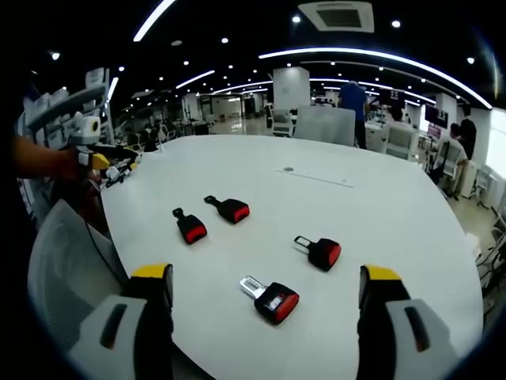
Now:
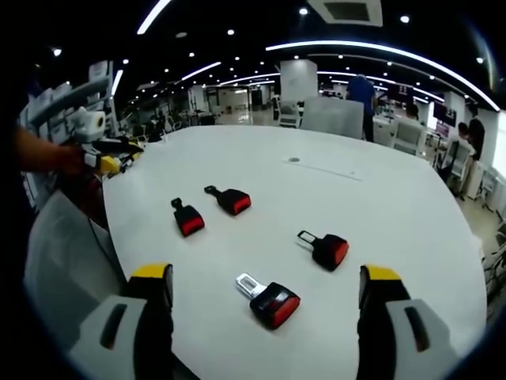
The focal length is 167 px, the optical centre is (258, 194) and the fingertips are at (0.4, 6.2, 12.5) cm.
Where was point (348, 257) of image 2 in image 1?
[341, 259]
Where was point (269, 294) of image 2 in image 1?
[271, 292]
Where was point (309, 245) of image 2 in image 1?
[305, 249]
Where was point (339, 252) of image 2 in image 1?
[332, 254]
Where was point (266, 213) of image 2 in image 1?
[264, 221]
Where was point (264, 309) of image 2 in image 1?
[267, 307]
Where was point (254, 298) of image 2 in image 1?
[258, 297]
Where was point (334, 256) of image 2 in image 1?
[328, 258]
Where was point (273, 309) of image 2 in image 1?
[276, 306]
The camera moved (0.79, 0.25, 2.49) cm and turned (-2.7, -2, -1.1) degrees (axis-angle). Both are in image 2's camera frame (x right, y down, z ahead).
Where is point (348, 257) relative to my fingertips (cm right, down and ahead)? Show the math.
Match in image 1: (341, 259)
Lens distortion: too large to triangulate
Depth: about 23.0 cm
Right of the camera: about 14.5 cm
Down from the camera: about 10.3 cm
Offset = (right, down, depth) - fingertips = (14.5, 10.3, 23.0) - (0.4, 6.2, 12.5) = (14.1, 4.1, 10.5) cm
Would the fingertips close on that exact spot? no
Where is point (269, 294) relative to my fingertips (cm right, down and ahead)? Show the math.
Match in image 1: (271, 292)
Lens distortion: too large to triangulate
Depth: about 17.3 cm
Right of the camera: about 1.2 cm
Down from the camera: about 11.8 cm
Offset = (right, down, depth) - fingertips = (1.2, 11.8, 17.3) - (0.4, 6.2, 12.5) = (0.8, 5.6, 4.8) cm
Would the fingertips close on that exact spot? no
